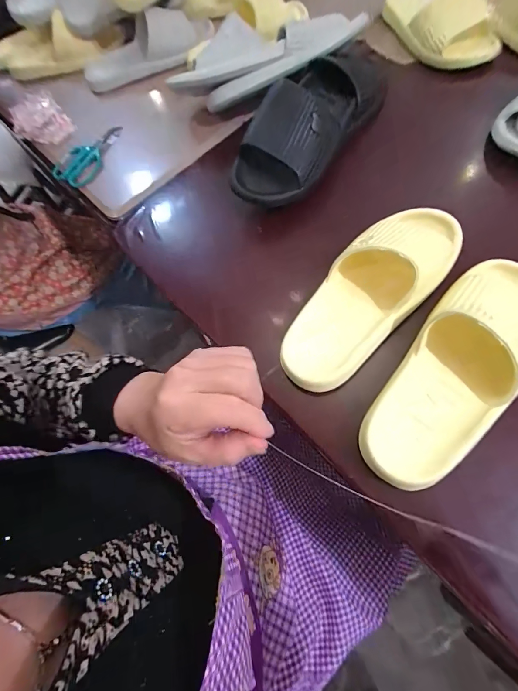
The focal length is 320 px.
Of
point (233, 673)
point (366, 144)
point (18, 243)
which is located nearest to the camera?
point (233, 673)

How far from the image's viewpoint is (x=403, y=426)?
0.32 metres

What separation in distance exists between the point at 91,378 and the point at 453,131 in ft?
2.25

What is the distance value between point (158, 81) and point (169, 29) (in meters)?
0.11

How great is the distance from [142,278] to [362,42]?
0.74 metres

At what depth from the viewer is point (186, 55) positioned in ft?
2.05

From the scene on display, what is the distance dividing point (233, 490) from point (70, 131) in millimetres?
723

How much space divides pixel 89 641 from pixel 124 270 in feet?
2.97

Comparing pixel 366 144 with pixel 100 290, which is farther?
pixel 100 290

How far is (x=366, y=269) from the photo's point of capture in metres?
0.40

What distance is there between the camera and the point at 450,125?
560 mm

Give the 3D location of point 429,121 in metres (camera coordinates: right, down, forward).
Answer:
(0.290, -0.382, 0.552)

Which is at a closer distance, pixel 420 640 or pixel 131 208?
pixel 131 208

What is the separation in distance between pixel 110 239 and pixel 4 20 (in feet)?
1.65

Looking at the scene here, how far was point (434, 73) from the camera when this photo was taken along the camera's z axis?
0.54m

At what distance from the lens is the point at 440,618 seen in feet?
2.85

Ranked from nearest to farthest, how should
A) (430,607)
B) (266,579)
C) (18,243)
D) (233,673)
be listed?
(233,673)
(266,579)
(18,243)
(430,607)

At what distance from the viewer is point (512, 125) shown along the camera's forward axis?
0.45 metres

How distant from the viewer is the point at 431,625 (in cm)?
86.8

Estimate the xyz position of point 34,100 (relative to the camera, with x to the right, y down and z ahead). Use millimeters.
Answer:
(-409, -446, 590)

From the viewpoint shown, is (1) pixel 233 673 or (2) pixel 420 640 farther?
(2) pixel 420 640

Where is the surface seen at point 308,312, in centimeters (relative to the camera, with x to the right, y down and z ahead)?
(5.8, -3.9, 37.6)

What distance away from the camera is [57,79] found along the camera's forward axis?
680 millimetres
